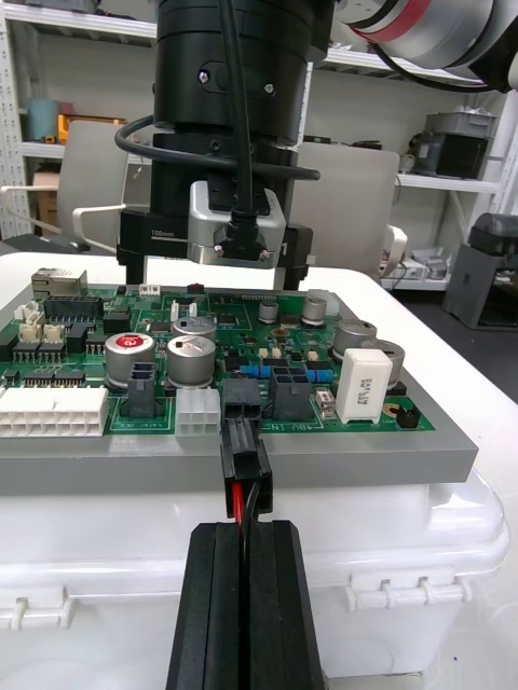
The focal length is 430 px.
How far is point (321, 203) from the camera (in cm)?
174.4
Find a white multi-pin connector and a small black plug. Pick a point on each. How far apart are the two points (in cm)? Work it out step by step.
White multi-pin connector: pixel (54, 411), depth ~ 12.5 cm
Small black plug: pixel (246, 460), depth ~ 11.6 cm
Gap across the image ~ 5.9 cm
Depth gap = 12.5 - 11.6 = 0.9 cm
Distance = sqrt(gap across the image**2 + depth gap**2) = sqrt(5.9**2 + 0.9**2) = 6.0 cm
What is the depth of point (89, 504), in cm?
13.6
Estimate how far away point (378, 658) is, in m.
0.197
